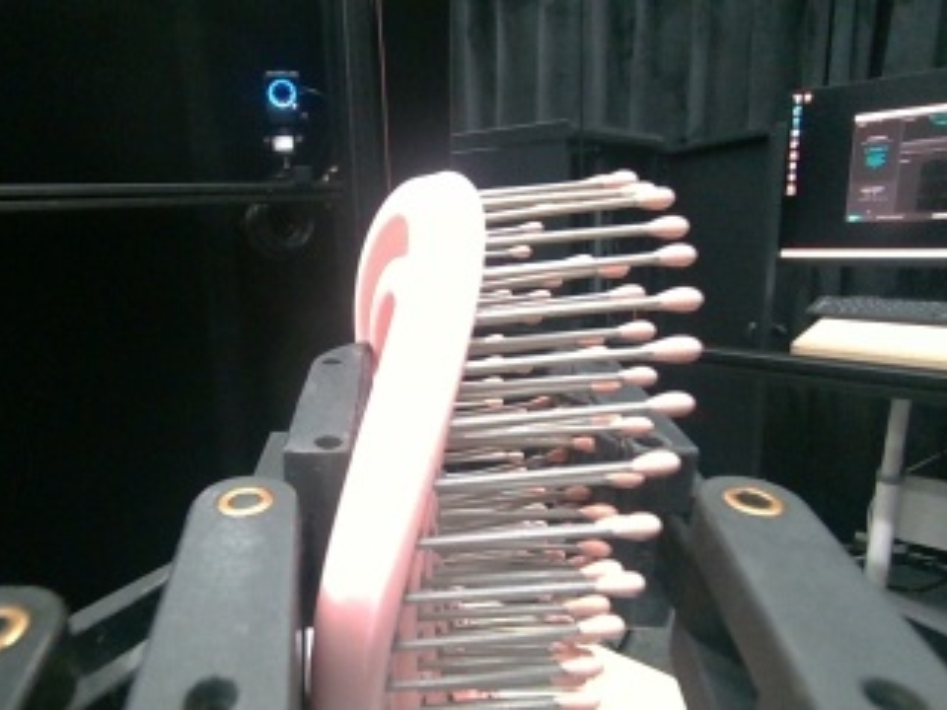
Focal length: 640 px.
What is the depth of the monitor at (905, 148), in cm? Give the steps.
Physical size ≈ 34.9 cm
Opposite edges: (905, 78), (905, 261)
Apparent size = 261 - 78 = 183 px
Depth = focal length × physical size / apparent size = 640 × 34.9 / 183 = 122.1 cm
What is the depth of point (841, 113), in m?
1.283
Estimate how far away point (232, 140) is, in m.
1.265
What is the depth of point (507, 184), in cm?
151.9
